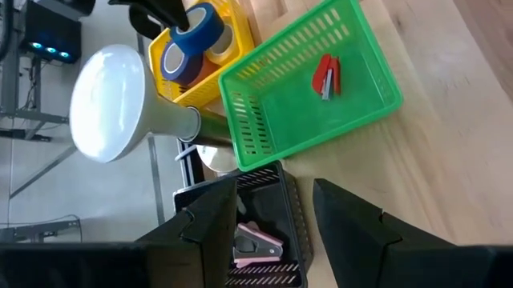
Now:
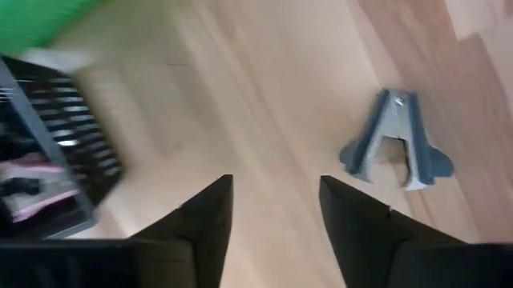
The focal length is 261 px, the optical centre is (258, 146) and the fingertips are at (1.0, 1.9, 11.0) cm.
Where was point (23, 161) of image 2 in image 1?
[249, 226]
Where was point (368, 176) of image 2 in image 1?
out of view
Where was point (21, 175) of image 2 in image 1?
[246, 235]
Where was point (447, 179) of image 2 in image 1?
out of view
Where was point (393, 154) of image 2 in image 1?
out of view
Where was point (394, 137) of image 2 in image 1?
out of view
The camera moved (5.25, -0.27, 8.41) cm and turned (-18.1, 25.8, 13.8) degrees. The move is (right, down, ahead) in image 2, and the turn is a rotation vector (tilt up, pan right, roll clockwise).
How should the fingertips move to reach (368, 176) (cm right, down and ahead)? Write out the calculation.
In image 1: out of view, so can't triangulate
Depth by eye ≈ 17.3 cm
Right of the camera = (x − centre x) × depth ÷ focal length = (368 − 258) × 17.3 ÷ 261 = 7.3 cm
Down from the camera = (y − centre y) × depth ÷ focal length = (176 − 146) × 17.3 ÷ 261 = 2.0 cm
Offset = (right, down, depth) − fingertips = (7.3, 2.0, 17.3) − (1.0, 1.9, 11.0) = (6.3, 0.1, 6.3) cm
Would the fingertips close on that exact spot? no
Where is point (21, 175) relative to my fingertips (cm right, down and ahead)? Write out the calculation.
In image 1: (246, 235)
Lens distortion: small
With the camera's turn undone = (246, 235) rotated by (18.1, -25.8, -13.8) degrees = (136, 169)
Disparity in x = 136 − 21 = 115 px
Pixels from centre = 136 − 258 = -122 px
Depth = (focal length × move right − pixels from centre × move ahead) ÷ disparity = (261 × 5.25 − (-122) × 8.41) ÷ 115 = (1370.25 − (-1026.02)) ÷ 115 = 2396.27 ÷ 115 = 20.8 cm
Right of the camera ≈ -19.2 cm
Down from the camera ≈ 2.4 cm
Offset = (right, down, depth) − fingertips = (-19.2, 2.4, 20.8) − (1.0, 1.9, 11.0) = (-20.2, 0.5, 9.8) cm
Would the fingertips close on that exact spot? no
